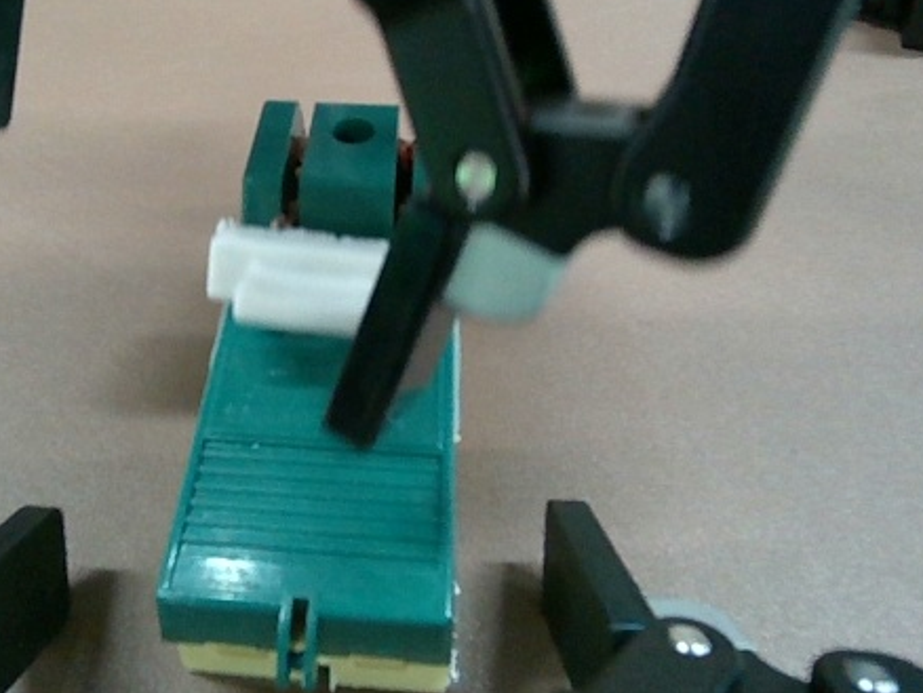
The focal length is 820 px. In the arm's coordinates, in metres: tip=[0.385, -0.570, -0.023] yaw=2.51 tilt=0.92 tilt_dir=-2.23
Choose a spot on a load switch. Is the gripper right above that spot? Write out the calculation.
Load switch: at (315, 506)
Spot straight below the gripper: (300, 547)
Offset right in the picture ≈ 0.004 m
Offset up in the picture ≈ -0.016 m, ignoring height (the point only appears above the landing spot because of the viewpoint)
Picture right, in the arm's axes = (cos(yaw), sin(yaw)) = (cos(2.51), sin(2.51)) = (-0.807, 0.590)
Picture up, in the arm's axes = (-sin(yaw), cos(yaw)) = (-0.590, -0.807)
Move = offset right * picture right + offset up * picture up = 0.004 * (-0.807, 0.590) + (-0.016) * (-0.590, -0.807) = (0.006, 0.015) m
Goal = tip + move = (0.385, -0.570) + (0.006, 0.015) = (0.391, -0.555) m
Length of the move = sqrt(0.006^2 + 0.015^2) = 0.016 m
Lined up (within 0.02 m)? 0.016 < 0.02, so yes
